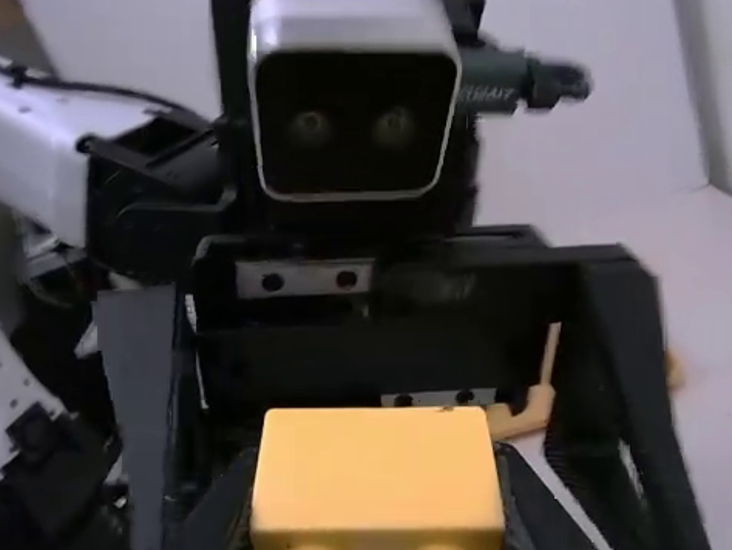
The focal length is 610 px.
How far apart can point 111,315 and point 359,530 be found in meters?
0.089

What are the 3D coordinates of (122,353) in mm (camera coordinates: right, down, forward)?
(-54, 17, 135)

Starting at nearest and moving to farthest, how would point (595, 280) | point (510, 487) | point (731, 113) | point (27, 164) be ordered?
point (510, 487), point (595, 280), point (27, 164), point (731, 113)

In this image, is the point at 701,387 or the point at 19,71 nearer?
the point at 19,71

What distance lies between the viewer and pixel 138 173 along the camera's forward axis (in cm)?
22.5

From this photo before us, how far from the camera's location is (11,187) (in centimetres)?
25.8

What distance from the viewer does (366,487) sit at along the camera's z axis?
0.080 m

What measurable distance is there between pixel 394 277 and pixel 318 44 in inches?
2.59

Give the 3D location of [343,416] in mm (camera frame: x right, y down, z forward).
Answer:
(-3, 20, 88)

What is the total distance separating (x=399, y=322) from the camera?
16.7 cm

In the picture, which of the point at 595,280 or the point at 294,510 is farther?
the point at 595,280

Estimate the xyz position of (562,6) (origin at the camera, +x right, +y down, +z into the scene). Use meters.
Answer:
(0.246, -0.334, 0.741)

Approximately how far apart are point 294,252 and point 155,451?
0.206ft

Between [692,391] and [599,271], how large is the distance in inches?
17.02

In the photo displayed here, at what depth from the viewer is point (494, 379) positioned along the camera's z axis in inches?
6.98

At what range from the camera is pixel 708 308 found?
1.965ft

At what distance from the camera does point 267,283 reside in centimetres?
16.8

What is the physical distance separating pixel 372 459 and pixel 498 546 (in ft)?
0.063

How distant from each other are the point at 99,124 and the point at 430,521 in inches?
9.01

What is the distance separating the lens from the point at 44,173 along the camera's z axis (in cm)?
24.4

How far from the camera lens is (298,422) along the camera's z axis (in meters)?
0.087

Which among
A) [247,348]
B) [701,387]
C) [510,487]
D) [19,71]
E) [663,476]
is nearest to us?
[510,487]

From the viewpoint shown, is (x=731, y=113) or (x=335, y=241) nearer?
(x=335, y=241)
